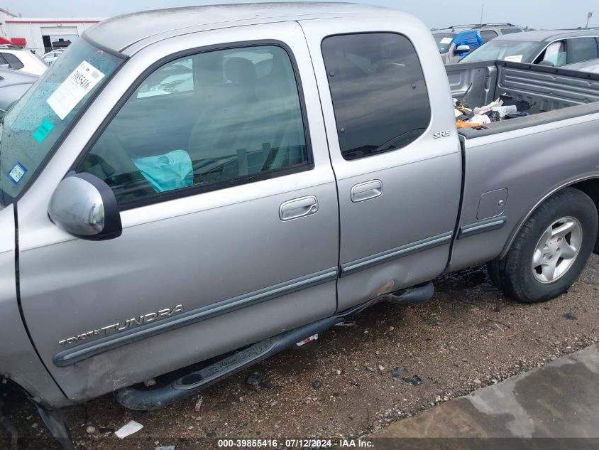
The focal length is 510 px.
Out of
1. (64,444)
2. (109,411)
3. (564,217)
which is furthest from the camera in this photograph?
(564,217)

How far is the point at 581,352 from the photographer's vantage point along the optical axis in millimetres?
3030

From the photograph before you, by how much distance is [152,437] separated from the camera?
2.49 metres

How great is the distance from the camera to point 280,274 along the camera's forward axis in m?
2.32

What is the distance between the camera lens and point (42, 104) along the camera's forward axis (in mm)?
2265

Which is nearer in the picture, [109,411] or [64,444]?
[64,444]

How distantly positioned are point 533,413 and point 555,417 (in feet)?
0.35

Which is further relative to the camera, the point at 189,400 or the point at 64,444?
the point at 189,400

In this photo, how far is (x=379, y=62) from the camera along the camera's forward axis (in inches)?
99.5

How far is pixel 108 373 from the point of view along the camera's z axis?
2.12 metres

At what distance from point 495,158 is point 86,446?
2.55 meters

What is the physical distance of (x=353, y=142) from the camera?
2.41 metres

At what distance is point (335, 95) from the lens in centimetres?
236

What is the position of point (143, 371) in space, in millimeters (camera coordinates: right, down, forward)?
(-677, 636, 2201)

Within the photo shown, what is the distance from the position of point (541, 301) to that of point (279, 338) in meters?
1.99

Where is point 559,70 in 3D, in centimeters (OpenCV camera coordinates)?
(214, -126, 416)

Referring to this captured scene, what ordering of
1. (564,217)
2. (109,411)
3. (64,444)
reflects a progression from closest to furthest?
(64,444)
(109,411)
(564,217)

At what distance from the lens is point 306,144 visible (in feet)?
7.57

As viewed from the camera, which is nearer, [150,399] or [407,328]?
[150,399]

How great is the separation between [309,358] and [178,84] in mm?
1739

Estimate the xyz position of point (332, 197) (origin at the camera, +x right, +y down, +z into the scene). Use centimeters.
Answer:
(15, -12, 231)

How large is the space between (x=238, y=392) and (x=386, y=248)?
1134mm

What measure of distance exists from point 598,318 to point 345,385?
5.97 ft
